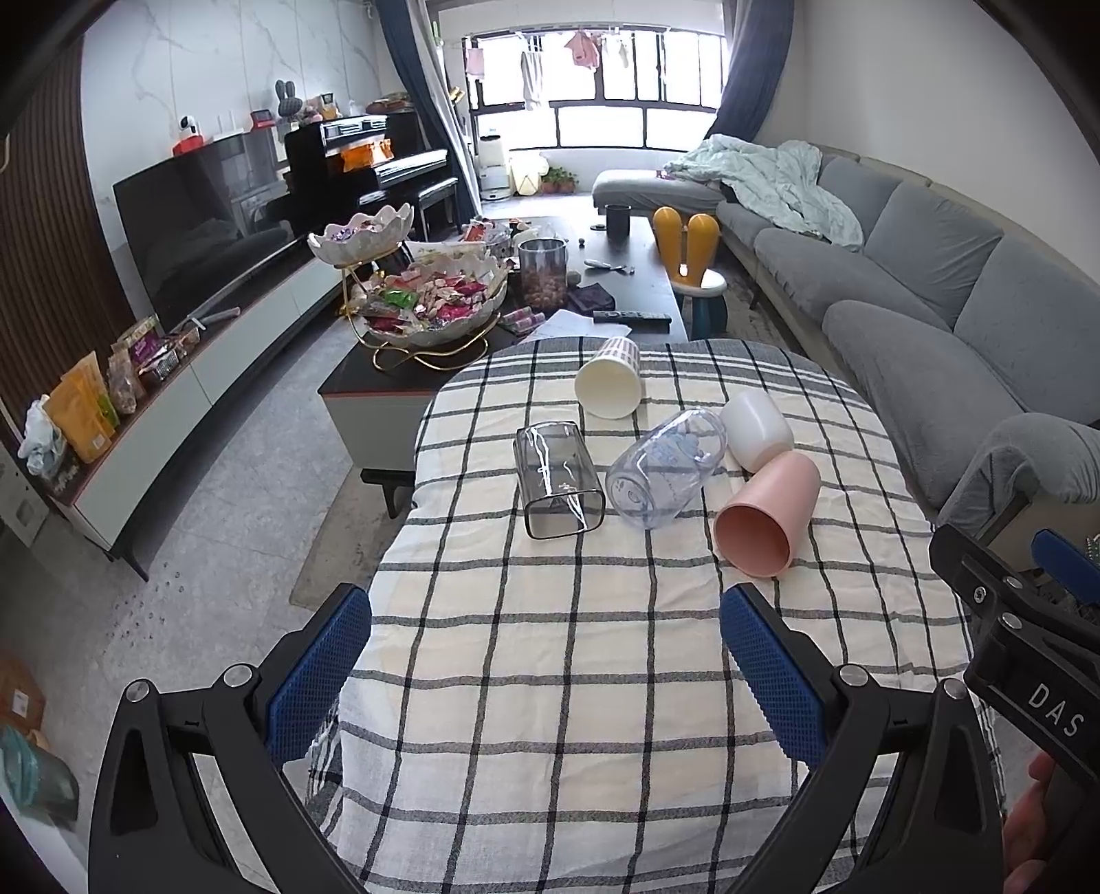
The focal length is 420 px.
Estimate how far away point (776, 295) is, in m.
1.374
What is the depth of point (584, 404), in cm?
46.3
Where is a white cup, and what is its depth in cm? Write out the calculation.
Position in the image: (609, 383)
Opposite edges: (575, 378), (640, 378)
Apparent size = 640 - 575 = 65 px
Real size ≈ 6.9 cm
Depth = focal length × real size / apparent size = 420 × 6.9 / 65 = 44.6 cm
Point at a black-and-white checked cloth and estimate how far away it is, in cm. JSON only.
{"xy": [548, 712], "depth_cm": 25.9}
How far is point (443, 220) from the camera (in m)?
2.744
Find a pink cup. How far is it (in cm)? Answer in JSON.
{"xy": [750, 520], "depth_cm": 32.9}
